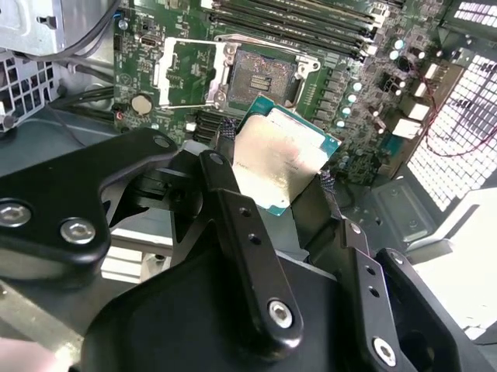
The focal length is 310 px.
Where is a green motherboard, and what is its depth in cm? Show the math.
Position in the image: (196, 60)
Edge pixels: (115, 92), (405, 92)
Size in the image = 405 − 115 = 290 px
True size ≈ 29.2 cm
Depth = focal length × true size / size in the image = 310 × 29.2 / 290 = 31.2 cm
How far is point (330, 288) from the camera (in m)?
0.09
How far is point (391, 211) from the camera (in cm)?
28.6
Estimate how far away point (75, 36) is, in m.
0.30
